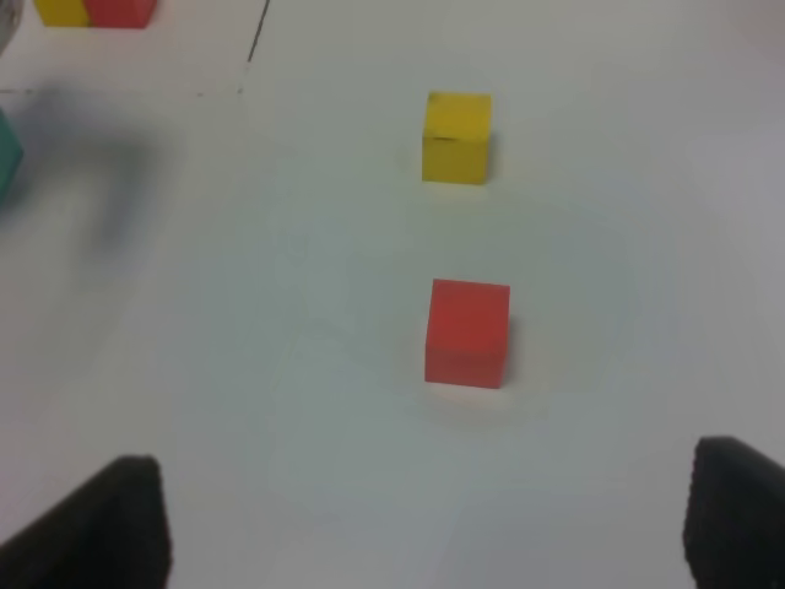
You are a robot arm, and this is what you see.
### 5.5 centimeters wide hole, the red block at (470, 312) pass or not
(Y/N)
Y.

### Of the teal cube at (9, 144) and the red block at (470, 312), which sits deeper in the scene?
teal cube

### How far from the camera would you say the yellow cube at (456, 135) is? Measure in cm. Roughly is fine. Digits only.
45

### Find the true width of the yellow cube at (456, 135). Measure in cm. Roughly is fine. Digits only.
4

